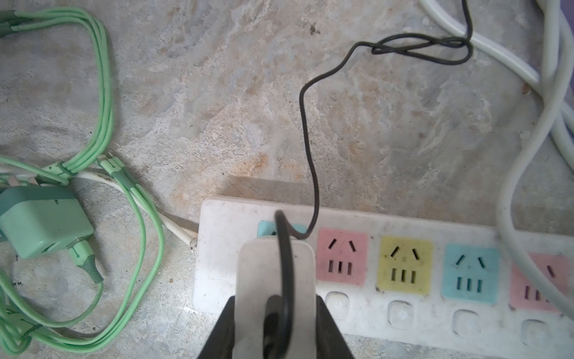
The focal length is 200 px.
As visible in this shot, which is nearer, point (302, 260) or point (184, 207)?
point (302, 260)

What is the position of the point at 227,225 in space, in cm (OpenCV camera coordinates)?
(-3.5, 2.1, 14.4)

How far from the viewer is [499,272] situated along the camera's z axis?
132 mm

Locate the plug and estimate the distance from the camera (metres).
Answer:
[275, 280], 0.079 metres

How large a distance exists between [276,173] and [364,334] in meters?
0.127

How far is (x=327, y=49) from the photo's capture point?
6.78 inches

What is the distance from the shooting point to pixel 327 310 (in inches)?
3.23

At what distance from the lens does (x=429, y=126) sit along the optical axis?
16.5cm

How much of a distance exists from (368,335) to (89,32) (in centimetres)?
32.7

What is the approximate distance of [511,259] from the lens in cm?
13.1

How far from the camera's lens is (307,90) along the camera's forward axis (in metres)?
0.173

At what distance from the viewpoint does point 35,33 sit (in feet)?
0.625

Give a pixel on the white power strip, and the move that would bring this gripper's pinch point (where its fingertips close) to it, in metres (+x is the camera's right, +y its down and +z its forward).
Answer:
(404, 313), offset (0.087, 0.025, 0.041)

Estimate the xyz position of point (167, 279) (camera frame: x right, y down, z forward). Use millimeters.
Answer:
(-96, 70, 178)

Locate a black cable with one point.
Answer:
(305, 130)

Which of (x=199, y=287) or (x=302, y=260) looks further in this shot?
(x=199, y=287)

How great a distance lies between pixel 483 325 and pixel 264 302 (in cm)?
15.7

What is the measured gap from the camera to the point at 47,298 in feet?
0.608

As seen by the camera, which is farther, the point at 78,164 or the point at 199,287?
the point at 78,164

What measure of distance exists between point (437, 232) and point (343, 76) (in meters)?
0.133
